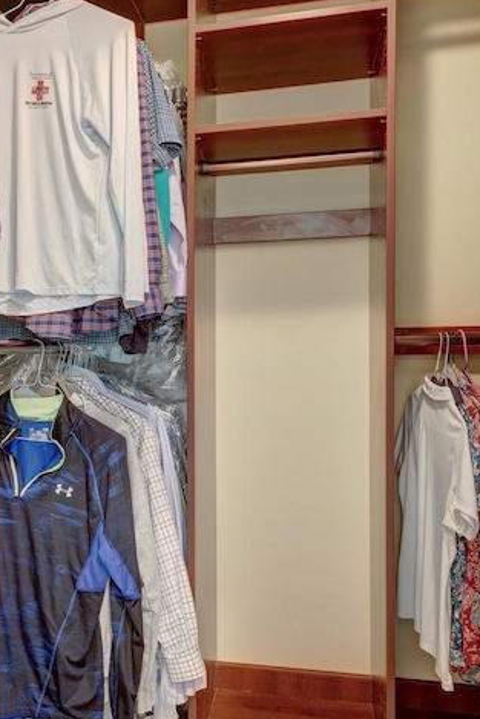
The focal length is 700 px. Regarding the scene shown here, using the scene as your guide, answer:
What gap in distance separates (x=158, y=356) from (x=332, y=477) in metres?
0.75

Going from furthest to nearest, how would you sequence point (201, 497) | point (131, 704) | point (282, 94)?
point (282, 94), point (201, 497), point (131, 704)

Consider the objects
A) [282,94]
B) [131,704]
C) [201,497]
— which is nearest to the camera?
[131,704]

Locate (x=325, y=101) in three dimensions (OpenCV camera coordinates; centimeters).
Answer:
(28, -88, 246)

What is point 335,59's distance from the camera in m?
2.25

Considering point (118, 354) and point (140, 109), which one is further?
point (118, 354)

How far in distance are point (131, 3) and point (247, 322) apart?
1131 millimetres

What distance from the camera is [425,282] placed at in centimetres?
245

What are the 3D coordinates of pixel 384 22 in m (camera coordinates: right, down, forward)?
(0.39, -0.94, 2.03)

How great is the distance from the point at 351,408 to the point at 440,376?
1.23 feet

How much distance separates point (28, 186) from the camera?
1761 millimetres

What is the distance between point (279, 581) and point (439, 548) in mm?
677

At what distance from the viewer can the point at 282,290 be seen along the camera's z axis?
2517mm

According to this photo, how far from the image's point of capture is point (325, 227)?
243 cm

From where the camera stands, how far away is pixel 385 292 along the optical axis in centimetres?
201

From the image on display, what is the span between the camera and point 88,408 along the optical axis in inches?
76.8

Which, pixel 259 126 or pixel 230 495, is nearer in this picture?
pixel 259 126

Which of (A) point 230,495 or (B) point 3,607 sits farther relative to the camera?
(A) point 230,495

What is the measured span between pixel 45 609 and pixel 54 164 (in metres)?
1.14

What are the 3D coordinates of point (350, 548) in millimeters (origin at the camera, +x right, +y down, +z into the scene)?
(370, 651, 2508)

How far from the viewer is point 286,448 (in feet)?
8.31

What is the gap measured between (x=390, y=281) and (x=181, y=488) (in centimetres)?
87

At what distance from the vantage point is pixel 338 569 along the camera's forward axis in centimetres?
251
